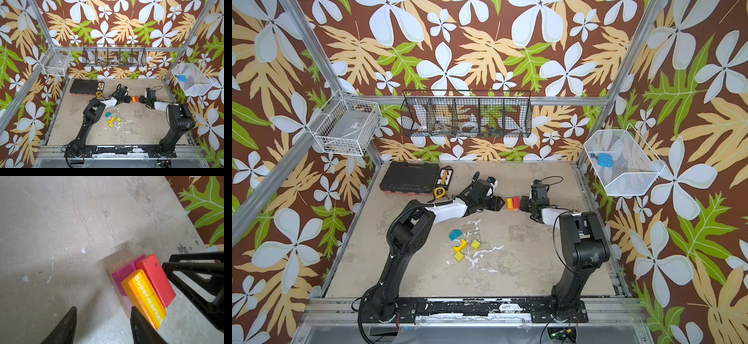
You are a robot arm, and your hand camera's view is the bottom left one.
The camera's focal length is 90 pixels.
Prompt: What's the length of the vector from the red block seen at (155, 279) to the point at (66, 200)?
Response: Approx. 17.0 centimeters

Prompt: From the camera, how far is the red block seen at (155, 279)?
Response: Approx. 12.6 centimeters

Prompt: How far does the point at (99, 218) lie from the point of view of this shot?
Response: Approx. 16.4 centimeters

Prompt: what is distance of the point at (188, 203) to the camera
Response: Approx. 41.5 centimeters

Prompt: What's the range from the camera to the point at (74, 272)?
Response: Approx. 12.0 centimeters

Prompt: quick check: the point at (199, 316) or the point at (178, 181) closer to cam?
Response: The point at (199, 316)

